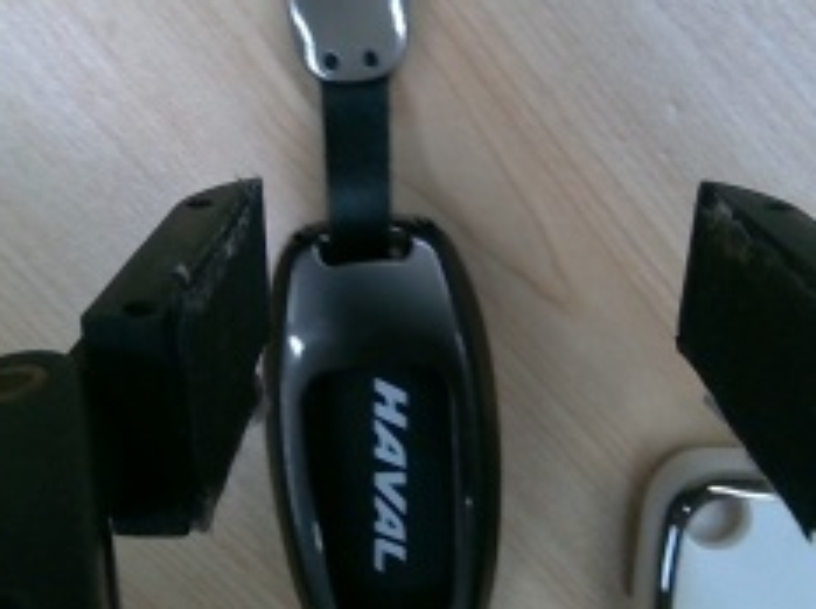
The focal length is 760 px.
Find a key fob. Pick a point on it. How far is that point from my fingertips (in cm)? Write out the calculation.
Where the fingertips would meet: pixel (475, 254), depth ≈ 11.2 cm
Key fob: pixel (383, 425), depth ≈ 12.9 cm
Ahead = object depth - fingertip depth = 12.9 - 11.2 = 1.7 cm
Right of the fingertips ≈ -1.4 cm
Down from the fingertips ≈ 3.0 cm
Distance = sqrt(ahead^2 + right^2 + down^2) = sqrt(1.7^2 + (-1.4)^2 + 3.0^2) = 3.7 cm
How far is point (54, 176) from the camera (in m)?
0.140
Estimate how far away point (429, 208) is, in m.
0.142
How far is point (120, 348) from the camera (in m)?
0.069
